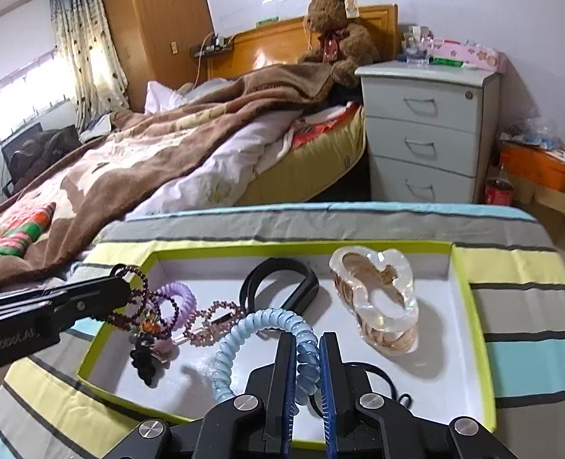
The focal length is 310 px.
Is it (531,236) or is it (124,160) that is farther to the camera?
(124,160)

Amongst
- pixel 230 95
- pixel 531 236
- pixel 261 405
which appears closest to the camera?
pixel 261 405

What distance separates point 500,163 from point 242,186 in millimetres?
859

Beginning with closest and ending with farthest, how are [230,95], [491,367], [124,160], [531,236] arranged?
1. [491,367]
2. [531,236]
3. [124,160]
4. [230,95]

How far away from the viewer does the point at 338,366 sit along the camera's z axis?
0.294ft

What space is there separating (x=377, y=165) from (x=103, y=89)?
7.947 ft

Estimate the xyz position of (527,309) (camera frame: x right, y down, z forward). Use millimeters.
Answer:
(191, 57, 176)

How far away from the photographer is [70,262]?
1.667 feet

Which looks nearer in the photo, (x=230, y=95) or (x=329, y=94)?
(x=329, y=94)

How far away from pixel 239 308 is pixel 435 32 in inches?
52.00

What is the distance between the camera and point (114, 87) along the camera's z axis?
2160mm

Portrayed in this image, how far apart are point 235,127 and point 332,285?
2.150 ft

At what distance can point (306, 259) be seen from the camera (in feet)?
0.82

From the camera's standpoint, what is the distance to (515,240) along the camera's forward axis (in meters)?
0.24

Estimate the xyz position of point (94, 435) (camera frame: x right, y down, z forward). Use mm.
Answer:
(-150, 150, 163)

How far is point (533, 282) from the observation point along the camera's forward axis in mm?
194

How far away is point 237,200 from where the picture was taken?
74.5 centimetres

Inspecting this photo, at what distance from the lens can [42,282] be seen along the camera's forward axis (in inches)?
18.16

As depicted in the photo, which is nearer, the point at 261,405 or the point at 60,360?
the point at 261,405

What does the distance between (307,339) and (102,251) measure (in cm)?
37.9

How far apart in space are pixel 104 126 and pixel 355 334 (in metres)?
2.58

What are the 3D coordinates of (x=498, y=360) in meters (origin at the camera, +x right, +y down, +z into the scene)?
(0.144, 0.084, 0.154)

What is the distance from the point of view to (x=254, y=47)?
5.359 feet
